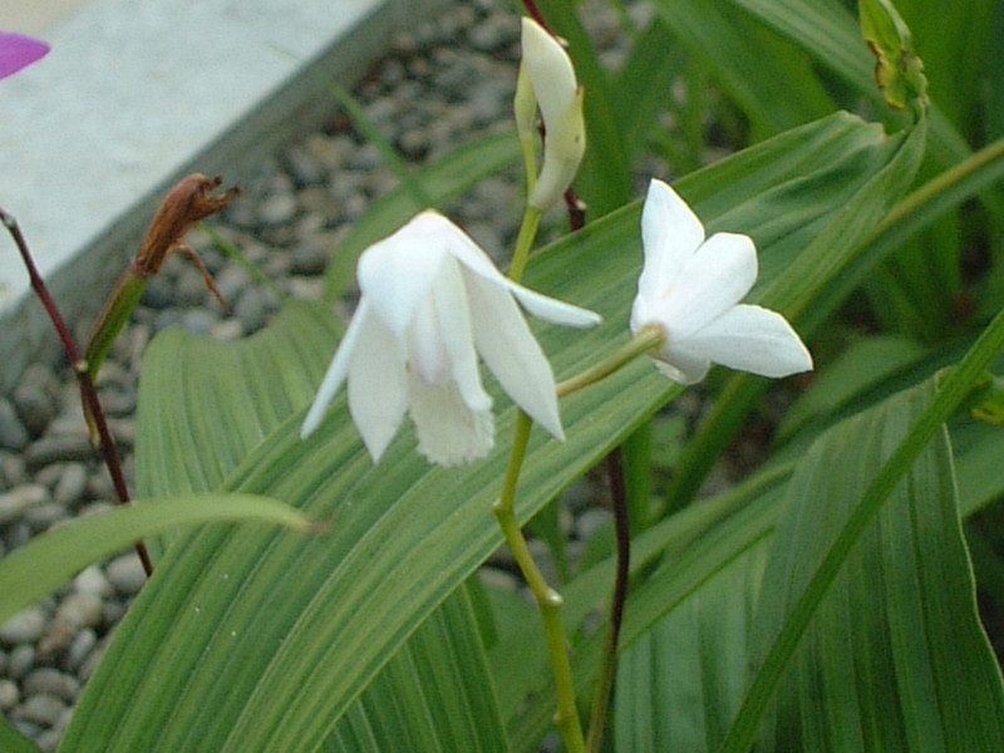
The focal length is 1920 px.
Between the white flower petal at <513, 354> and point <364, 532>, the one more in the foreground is the white flower petal at <513, 354>.
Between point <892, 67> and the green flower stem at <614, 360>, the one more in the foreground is the green flower stem at <614, 360>.
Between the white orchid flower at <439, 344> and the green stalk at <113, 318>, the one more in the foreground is the white orchid flower.
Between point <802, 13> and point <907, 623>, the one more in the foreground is point <907, 623>.
